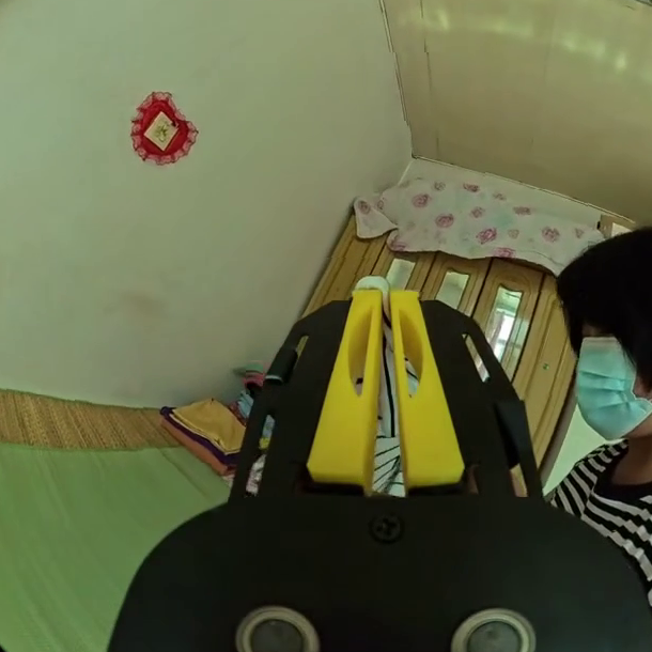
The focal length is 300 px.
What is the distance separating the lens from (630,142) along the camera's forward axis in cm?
156.0

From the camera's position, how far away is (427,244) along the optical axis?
100.94 inches

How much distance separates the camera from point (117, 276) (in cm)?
129.0

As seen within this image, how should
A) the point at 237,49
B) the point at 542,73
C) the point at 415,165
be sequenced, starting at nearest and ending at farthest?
the point at 237,49 → the point at 542,73 → the point at 415,165

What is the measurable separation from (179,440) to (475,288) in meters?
2.55

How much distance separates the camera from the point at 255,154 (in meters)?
1.67

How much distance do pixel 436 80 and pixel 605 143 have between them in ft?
6.34

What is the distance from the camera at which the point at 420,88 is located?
98.18 inches

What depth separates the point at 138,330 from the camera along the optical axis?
1.52 metres

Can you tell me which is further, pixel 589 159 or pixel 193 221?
pixel 589 159

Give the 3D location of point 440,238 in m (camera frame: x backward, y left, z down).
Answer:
(-2.527, -1.037, -0.795)

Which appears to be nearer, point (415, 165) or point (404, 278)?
point (404, 278)

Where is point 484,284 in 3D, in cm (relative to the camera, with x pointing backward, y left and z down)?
(-244.4, -142.8, -36.3)

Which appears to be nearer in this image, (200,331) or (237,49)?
(237,49)

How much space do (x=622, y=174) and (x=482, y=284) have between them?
226.5cm

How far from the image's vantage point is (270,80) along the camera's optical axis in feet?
4.75

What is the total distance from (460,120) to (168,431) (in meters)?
3.92

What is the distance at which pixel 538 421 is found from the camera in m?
2.05

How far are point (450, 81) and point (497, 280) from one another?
2137 millimetres

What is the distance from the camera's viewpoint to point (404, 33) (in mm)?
1937

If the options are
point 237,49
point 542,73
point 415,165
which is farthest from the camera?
point 415,165

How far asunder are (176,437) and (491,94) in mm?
3844

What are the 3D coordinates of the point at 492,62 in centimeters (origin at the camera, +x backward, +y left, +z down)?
(-178.8, -141.5, -243.2)
